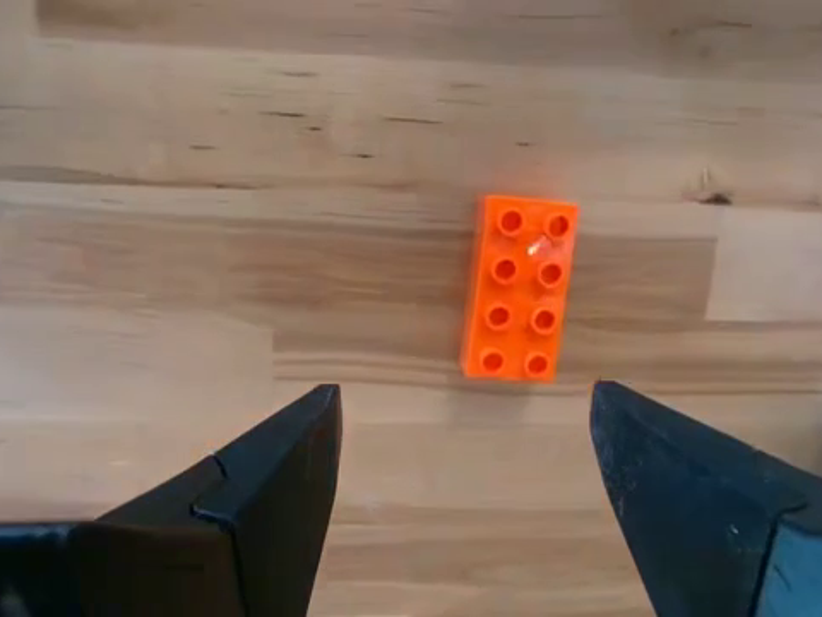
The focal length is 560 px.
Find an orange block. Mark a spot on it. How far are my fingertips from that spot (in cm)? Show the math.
Where the fingertips would meet: at (473, 405), depth ≈ 10.9 cm
Orange block: at (521, 271), depth ≈ 18.8 cm
Forward = object depth - fingertip depth = 18.8 - 10.9 = 7.9 cm
Right of the fingertips ≈ 2.4 cm
Down from the fingertips ≈ -3.2 cm
Total distance = √(forward² + right² + down²) = √(7.9² + 2.4² + (-3.2)²) = 8.9 cm
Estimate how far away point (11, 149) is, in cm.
19.0
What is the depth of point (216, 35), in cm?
18.8
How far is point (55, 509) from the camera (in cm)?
21.7
